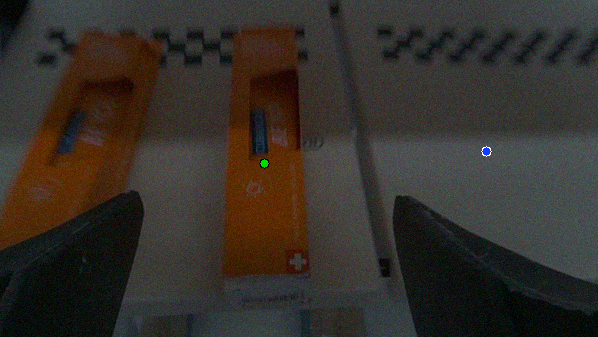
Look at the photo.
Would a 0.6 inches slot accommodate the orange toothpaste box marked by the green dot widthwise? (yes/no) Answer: No
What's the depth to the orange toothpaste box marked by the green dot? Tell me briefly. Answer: Looks like 8.2 inches.
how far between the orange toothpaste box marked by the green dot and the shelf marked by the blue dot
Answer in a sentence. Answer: They're about 5.6 inches apart.
